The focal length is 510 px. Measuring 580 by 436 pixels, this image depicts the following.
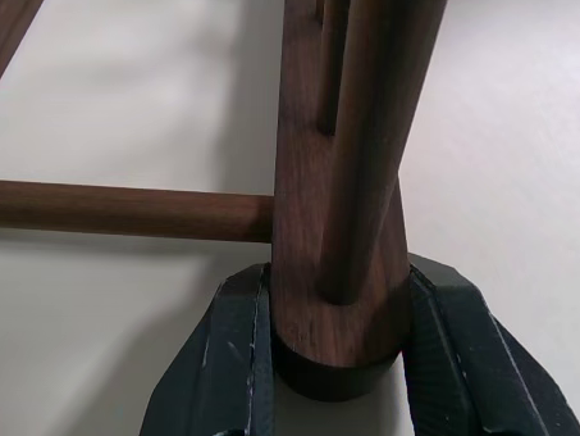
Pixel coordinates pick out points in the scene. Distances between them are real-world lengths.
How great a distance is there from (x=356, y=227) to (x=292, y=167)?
3.5 centimetres

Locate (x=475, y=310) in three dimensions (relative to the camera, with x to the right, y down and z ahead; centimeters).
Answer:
(2.7, 1.3, 7.3)

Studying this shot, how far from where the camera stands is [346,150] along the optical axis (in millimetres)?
62

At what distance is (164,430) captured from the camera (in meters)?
0.060

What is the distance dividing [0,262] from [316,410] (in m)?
0.075

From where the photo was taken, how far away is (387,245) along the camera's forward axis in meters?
0.090

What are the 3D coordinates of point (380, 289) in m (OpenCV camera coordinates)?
(0.015, 0.012, 0.084)

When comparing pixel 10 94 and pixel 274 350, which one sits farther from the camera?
pixel 10 94

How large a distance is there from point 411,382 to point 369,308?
0.55 inches

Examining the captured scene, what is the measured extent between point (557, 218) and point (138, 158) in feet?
0.353

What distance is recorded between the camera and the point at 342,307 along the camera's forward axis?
8.3 cm

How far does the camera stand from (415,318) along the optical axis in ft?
0.266

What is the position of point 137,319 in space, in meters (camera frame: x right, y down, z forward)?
(-0.031, 0.021, 0.104)

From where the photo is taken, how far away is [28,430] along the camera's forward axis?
90 millimetres

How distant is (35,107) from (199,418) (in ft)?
0.380

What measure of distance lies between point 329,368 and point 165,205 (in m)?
0.048

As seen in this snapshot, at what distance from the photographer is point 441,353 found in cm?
6.9

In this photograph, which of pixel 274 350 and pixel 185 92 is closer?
pixel 274 350

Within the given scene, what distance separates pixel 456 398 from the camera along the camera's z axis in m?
0.064

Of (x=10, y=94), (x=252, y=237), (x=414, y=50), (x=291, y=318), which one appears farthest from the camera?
(x=10, y=94)

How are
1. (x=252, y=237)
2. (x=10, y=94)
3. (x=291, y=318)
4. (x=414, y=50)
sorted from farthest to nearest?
(x=10, y=94) > (x=252, y=237) > (x=291, y=318) > (x=414, y=50)

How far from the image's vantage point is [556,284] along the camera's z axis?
0.382 ft

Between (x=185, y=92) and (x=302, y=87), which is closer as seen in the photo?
(x=302, y=87)
